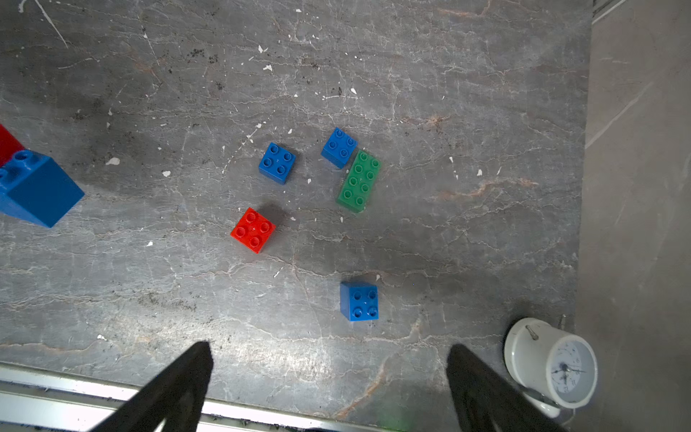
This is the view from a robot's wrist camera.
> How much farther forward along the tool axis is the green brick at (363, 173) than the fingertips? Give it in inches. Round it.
9
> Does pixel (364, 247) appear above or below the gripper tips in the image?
above
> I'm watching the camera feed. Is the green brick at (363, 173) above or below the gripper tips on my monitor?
above
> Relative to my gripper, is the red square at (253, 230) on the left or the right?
left
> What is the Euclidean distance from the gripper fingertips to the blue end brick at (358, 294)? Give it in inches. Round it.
6
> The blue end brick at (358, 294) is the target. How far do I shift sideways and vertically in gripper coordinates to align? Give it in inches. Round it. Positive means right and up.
1, -4
